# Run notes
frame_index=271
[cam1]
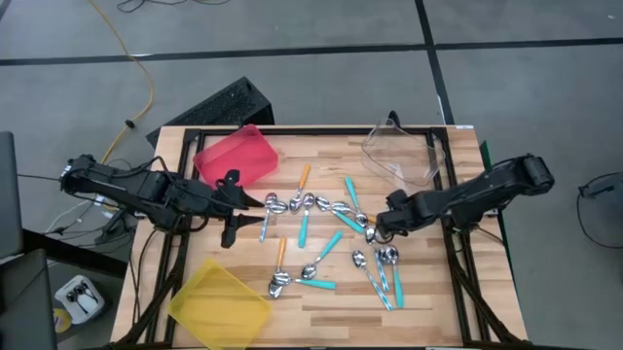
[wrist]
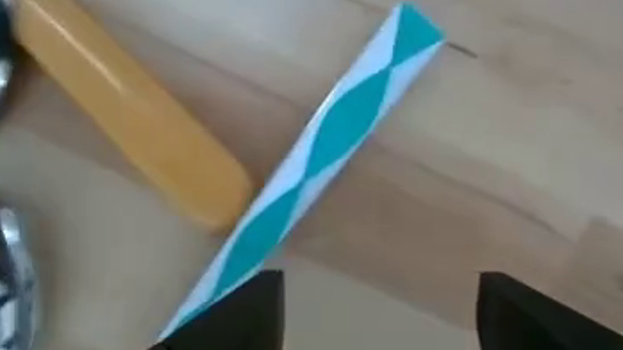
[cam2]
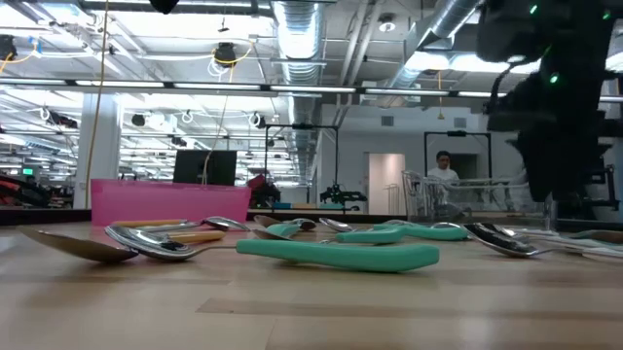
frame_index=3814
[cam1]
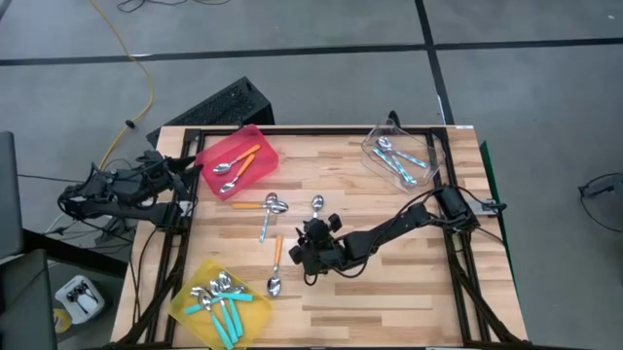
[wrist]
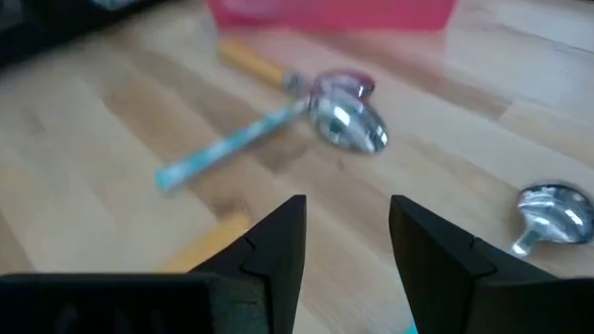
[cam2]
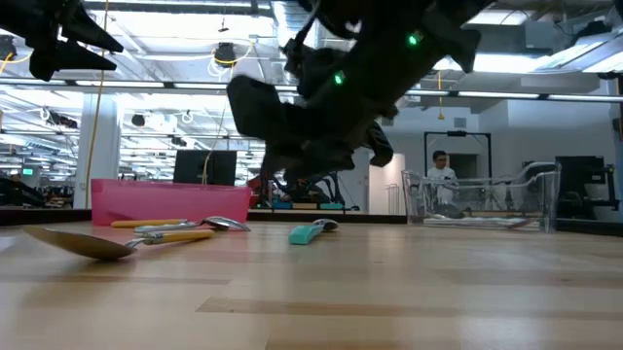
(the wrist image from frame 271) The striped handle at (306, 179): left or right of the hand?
left
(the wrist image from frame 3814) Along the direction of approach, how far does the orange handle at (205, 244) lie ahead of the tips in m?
0.050
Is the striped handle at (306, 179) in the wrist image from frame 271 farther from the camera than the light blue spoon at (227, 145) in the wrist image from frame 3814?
nope
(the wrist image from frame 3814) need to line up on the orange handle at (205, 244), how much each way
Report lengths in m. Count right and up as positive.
-0.071, -0.051
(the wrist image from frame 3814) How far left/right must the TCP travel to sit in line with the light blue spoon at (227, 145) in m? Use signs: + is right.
-0.072
